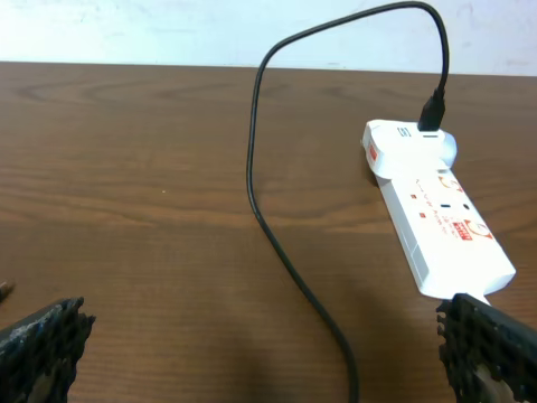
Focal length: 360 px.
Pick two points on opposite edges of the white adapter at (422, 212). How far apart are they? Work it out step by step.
Physical size ≈ 5.7 cm
Opposite edges: (394, 226), (465, 193)
Size in the image = √((465 - 394)² + (226 - 193)²) = 78 px
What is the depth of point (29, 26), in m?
0.537
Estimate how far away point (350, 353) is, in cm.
21.6
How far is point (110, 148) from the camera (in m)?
0.389
